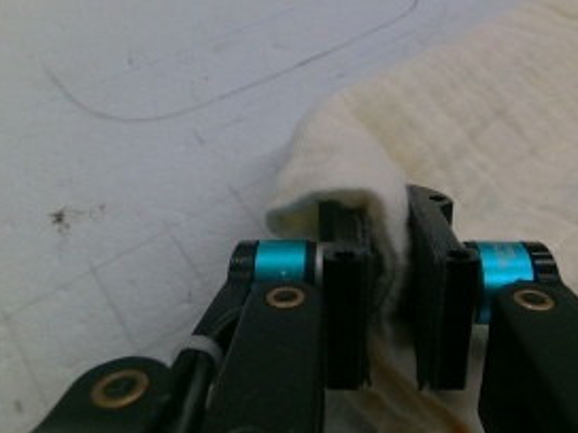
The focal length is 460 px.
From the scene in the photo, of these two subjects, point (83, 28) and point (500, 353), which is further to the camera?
point (83, 28)

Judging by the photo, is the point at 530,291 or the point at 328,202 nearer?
the point at 530,291

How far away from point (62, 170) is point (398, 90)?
9.7 cm

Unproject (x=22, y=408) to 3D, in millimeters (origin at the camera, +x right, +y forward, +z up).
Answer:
(-54, 101, -39)

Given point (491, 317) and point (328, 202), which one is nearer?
point (491, 317)

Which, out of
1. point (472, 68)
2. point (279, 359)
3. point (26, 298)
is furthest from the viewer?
point (472, 68)

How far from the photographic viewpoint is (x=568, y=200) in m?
0.116

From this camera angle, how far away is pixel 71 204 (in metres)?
0.126

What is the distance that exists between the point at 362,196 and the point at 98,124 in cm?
8.7

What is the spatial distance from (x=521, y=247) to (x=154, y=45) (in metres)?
0.133

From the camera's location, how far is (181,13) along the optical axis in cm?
16.7

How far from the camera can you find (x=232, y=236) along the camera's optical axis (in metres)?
0.122

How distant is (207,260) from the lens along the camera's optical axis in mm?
120

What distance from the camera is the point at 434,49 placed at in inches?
6.22

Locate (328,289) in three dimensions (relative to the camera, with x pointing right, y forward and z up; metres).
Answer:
(0.007, 0.077, -0.012)

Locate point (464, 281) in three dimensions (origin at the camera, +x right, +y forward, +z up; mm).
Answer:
(29, 73, -11)

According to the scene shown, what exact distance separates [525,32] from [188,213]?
0.454 feet

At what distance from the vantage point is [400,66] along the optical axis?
5.82 inches

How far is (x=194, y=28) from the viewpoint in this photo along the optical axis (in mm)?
163

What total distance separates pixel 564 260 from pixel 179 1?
0.503 ft

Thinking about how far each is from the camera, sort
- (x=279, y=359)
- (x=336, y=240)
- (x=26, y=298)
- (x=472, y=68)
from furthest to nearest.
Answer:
(x=472, y=68) > (x=26, y=298) > (x=336, y=240) > (x=279, y=359)

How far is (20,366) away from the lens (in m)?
0.105

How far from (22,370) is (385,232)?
0.271 ft
